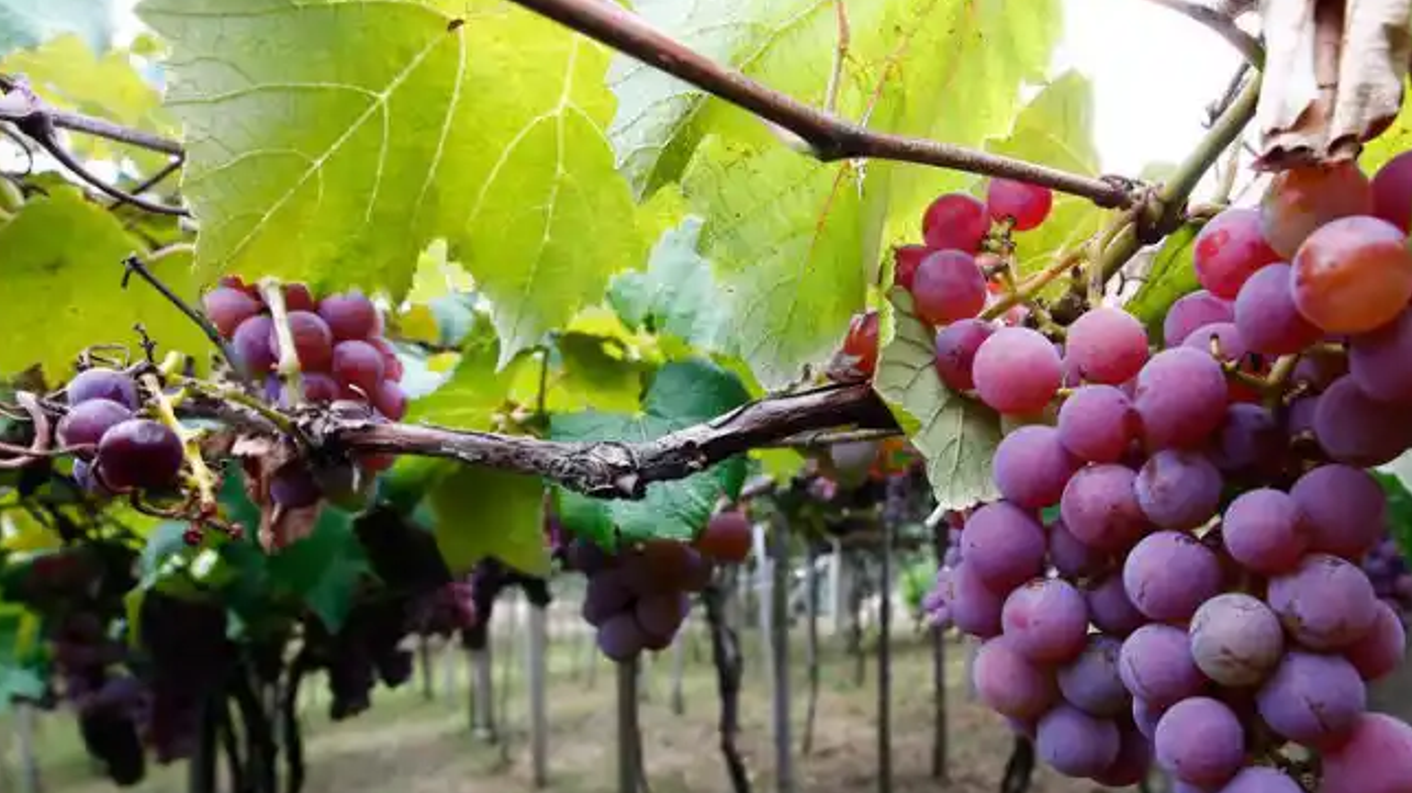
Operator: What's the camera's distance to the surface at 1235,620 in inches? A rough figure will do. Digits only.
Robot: 15
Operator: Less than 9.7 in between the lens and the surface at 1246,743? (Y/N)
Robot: N
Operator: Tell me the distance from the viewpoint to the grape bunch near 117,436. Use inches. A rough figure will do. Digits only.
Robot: 21
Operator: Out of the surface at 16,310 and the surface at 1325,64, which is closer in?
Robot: surface at 1325,64
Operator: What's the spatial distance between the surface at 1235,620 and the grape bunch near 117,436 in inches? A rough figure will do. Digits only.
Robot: 17
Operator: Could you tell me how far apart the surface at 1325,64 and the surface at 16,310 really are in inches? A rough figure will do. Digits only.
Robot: 24
